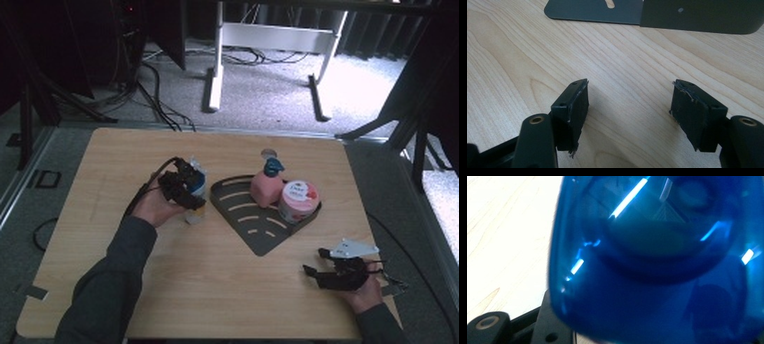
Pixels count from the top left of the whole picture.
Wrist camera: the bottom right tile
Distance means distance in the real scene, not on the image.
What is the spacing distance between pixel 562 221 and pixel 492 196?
0.113 meters

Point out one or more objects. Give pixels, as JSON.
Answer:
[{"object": "blue bottle", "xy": [663, 263]}]

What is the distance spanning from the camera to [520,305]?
18.2 cm

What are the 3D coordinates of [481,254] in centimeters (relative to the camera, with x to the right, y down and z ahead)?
(-17.7, -0.8, 19.9)

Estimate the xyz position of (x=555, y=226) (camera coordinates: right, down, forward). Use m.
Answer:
(-0.081, -0.046, 0.207)

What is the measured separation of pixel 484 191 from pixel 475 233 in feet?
0.221

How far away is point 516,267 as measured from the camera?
0.632ft

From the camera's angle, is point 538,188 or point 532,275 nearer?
point 532,275

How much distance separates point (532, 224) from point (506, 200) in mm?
58

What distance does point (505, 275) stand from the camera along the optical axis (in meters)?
0.191

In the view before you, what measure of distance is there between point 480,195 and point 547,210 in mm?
109

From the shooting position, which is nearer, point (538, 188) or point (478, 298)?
point (478, 298)

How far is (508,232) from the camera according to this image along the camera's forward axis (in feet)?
0.671

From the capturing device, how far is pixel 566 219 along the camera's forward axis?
20.8 cm

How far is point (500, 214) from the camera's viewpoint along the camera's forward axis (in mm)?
212

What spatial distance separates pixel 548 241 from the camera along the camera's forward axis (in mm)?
198

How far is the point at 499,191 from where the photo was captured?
0.221 m
